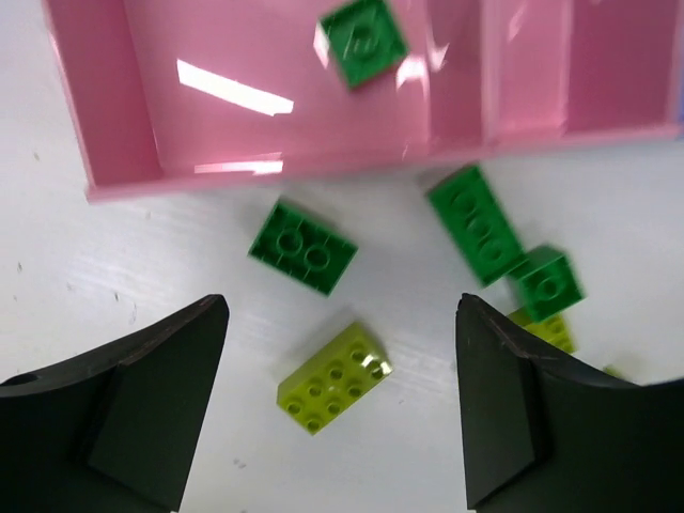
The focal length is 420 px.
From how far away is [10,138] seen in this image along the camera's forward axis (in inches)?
8.14

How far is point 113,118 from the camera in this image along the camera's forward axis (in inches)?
6.64

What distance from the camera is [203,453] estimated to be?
0.266m

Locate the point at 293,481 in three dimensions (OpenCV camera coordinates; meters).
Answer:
(-0.032, 0.147, 0.278)

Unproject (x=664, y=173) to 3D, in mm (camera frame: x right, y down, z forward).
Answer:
(186, -50, 240)

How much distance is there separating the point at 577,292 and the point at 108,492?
0.235 m

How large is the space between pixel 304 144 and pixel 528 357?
16.2 cm

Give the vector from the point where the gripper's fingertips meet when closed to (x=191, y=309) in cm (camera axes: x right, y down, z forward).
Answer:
(-4.0, -0.2, -2.2)

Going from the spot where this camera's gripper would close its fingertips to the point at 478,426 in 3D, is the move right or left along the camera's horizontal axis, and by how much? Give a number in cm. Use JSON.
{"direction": "right", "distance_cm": 4.4}

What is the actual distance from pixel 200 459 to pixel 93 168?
19.9cm

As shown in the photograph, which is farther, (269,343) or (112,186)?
(269,343)

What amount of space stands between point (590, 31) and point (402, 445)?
257mm

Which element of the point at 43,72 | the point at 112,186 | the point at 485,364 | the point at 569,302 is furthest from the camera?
the point at 569,302

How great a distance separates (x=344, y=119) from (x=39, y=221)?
16.9 cm

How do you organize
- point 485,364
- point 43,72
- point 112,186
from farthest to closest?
point 43,72
point 112,186
point 485,364

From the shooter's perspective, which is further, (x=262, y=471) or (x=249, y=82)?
(x=262, y=471)

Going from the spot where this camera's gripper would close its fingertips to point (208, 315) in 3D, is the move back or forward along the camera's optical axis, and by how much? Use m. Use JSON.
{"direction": "back", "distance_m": 0.018}

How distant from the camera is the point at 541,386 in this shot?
0.080m

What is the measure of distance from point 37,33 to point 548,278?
284 mm

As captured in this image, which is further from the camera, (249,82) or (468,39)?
(249,82)

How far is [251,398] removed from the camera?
0.846ft

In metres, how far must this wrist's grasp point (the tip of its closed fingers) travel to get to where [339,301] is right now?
0.096

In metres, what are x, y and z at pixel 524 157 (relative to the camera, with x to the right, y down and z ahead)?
(0.101, -0.057, 0.231)

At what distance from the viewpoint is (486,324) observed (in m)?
0.114

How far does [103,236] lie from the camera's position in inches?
8.81

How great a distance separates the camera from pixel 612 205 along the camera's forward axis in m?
0.243

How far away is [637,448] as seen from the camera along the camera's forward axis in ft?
0.173
